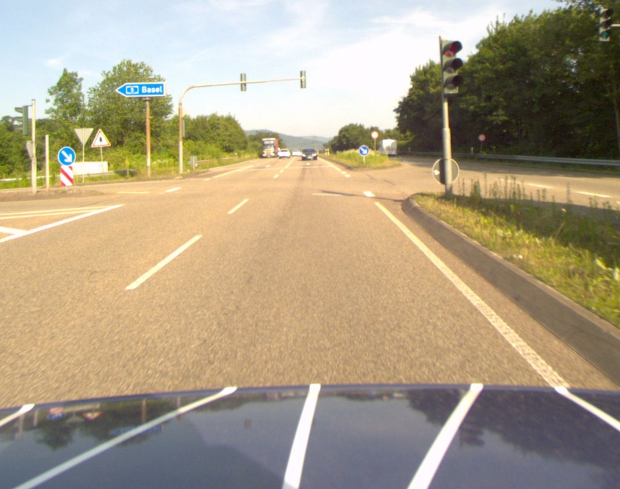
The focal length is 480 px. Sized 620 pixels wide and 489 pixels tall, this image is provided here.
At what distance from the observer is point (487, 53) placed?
4398 cm

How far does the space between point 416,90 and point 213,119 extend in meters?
32.7

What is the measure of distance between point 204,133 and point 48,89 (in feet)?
120

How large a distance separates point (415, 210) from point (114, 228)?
663 cm

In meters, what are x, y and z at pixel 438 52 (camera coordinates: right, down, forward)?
(2.78, -4.15, 9.74)

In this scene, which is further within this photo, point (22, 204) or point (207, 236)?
point (22, 204)

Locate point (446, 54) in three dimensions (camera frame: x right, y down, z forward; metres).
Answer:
(2.85, -3.96, 9.40)

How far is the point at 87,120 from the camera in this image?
4709 cm

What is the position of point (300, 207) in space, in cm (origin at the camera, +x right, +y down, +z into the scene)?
(-28, -104, 1288)

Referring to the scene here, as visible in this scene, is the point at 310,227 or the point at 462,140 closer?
the point at 310,227

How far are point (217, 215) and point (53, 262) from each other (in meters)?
4.78

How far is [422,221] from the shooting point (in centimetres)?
904

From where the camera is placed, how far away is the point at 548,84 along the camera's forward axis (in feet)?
114

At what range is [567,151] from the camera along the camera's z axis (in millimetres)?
38051

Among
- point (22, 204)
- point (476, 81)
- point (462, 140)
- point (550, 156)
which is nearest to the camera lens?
point (22, 204)

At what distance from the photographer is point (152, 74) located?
46.0 metres

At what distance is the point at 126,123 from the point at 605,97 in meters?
39.9

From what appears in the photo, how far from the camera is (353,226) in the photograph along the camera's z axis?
31.5 feet

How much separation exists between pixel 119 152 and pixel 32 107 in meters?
23.4

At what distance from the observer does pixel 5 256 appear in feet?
27.6

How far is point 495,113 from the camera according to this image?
4484 centimetres

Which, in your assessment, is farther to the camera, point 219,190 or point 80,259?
point 219,190

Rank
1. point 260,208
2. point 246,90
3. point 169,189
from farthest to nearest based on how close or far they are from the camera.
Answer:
point 246,90 > point 169,189 > point 260,208
